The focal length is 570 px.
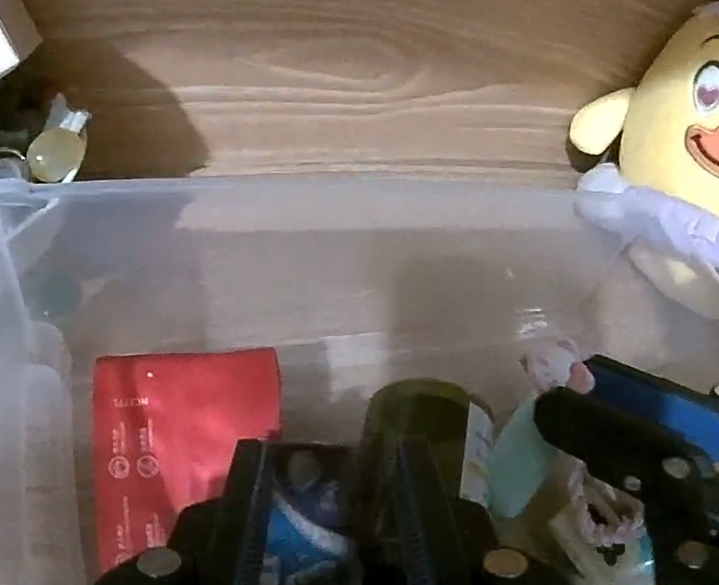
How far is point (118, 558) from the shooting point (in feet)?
0.422

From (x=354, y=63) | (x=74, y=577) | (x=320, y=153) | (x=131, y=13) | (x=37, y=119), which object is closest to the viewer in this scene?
(x=74, y=577)

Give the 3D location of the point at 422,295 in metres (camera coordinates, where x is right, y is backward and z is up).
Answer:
(0.024, -0.218, -0.001)

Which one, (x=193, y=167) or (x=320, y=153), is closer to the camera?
(x=193, y=167)

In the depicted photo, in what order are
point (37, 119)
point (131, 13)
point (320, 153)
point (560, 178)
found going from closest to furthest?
point (37, 119) → point (131, 13) → point (320, 153) → point (560, 178)

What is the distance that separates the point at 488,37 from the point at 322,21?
91 millimetres

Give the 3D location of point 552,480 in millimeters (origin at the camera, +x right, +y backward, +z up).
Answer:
(70, -189, -67)

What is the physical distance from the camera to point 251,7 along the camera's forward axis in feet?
0.720

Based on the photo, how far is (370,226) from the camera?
0.178 m

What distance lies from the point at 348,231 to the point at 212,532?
0.111 metres

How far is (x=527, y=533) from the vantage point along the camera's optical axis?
0.577 ft

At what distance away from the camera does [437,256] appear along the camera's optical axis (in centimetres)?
20.1

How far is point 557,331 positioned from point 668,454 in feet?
0.458

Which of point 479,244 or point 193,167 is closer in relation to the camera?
point 479,244

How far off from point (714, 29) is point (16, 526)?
365mm

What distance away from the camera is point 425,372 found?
223mm

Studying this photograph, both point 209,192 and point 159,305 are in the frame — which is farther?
point 159,305

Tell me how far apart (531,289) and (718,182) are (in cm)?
11.6

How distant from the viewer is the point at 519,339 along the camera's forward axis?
0.816 ft

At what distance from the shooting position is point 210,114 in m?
0.251

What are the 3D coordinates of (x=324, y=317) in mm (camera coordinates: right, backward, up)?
(-13, -209, -9)

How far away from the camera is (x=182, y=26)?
21.4cm

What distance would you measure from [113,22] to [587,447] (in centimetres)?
23.3
